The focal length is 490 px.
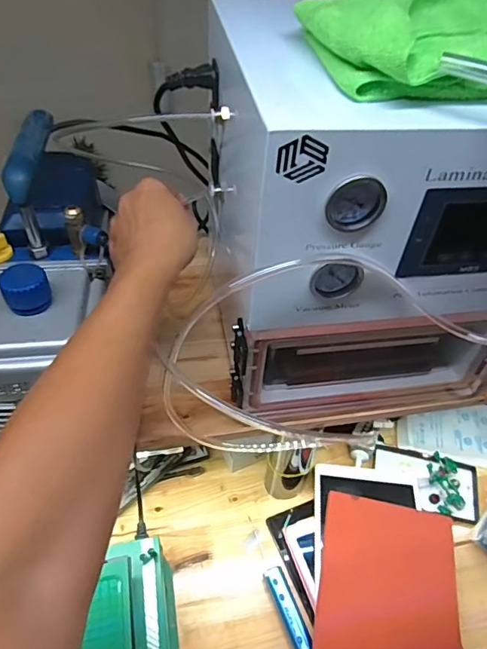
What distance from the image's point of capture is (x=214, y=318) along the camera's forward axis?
64.2 cm

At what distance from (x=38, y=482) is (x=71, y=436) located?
0.030m

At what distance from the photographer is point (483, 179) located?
0.359 metres

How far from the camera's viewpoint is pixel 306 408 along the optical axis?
1.782 feet

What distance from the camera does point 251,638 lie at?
643 mm

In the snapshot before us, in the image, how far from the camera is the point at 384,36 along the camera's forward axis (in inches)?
12.51

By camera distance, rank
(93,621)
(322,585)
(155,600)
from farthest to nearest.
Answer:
(322,585)
(155,600)
(93,621)

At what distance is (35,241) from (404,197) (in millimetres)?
314

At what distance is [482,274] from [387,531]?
0.453m

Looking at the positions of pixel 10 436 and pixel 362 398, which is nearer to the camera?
pixel 10 436

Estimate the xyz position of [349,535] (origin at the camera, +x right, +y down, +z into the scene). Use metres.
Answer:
(0.158, 0.316, 0.711)

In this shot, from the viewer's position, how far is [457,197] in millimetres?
367

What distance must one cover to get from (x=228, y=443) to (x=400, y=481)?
38.8 centimetres

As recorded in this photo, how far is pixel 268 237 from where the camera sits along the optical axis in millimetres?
367

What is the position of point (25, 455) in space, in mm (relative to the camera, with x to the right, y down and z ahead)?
(-110, 67, 249)

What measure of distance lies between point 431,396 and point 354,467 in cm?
27.5

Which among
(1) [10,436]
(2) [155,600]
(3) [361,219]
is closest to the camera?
(1) [10,436]

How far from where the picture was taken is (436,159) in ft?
1.122

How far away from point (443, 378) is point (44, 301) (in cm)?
43.0

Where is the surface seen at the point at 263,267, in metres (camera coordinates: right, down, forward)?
(0.016, -0.043, 0.388)

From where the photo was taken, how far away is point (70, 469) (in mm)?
259

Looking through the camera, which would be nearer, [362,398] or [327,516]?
[362,398]
